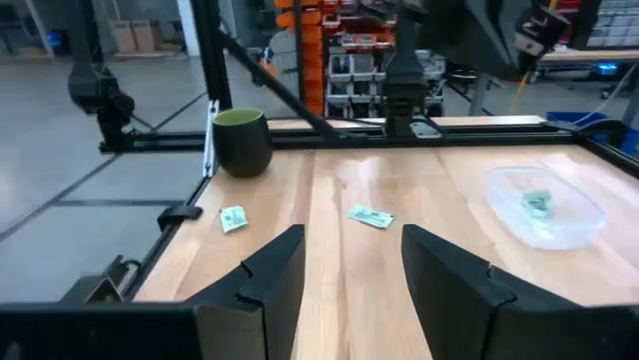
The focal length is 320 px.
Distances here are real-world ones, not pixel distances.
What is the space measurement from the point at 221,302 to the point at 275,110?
325.0cm

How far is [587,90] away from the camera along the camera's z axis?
11.824ft

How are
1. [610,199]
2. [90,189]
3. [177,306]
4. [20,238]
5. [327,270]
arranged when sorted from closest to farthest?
[177,306] < [327,270] < [610,199] < [20,238] < [90,189]

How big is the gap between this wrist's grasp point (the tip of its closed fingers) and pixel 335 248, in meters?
0.305

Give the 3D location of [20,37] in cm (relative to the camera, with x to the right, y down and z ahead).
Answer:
(-493.9, -236.1, 527.3)

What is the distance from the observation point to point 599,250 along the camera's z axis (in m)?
0.387

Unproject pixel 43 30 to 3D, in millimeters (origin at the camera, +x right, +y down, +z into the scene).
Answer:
(-4377, -2376, 5049)

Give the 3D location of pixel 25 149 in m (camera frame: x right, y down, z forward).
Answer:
(-2.672, -0.288, 2.891)

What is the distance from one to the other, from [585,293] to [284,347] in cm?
39.1

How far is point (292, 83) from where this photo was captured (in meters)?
2.532

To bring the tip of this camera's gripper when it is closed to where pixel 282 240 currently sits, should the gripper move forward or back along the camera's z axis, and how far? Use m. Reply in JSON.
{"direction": "back", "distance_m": 0.019}

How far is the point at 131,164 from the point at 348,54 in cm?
188.8

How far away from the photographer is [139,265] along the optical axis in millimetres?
385

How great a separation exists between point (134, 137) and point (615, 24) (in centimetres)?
272.7

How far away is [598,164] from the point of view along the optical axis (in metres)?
0.577

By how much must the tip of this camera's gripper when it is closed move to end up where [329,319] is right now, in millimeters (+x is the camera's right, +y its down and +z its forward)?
(-2, 117, 207)

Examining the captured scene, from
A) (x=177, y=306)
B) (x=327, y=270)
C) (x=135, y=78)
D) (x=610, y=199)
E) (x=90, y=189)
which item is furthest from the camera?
(x=135, y=78)

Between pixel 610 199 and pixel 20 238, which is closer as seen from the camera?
pixel 610 199

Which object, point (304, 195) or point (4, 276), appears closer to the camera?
point (304, 195)

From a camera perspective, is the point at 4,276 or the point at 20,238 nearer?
the point at 4,276

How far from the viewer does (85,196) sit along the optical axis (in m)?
2.147

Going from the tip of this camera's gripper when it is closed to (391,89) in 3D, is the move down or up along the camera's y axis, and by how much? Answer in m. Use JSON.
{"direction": "up", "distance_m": 0.192}

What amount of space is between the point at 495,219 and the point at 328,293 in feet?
0.869

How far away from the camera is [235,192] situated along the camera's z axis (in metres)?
0.535

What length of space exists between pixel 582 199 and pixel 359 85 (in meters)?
1.795

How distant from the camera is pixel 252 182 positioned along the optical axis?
1.851 ft

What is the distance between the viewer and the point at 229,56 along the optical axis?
0.589m
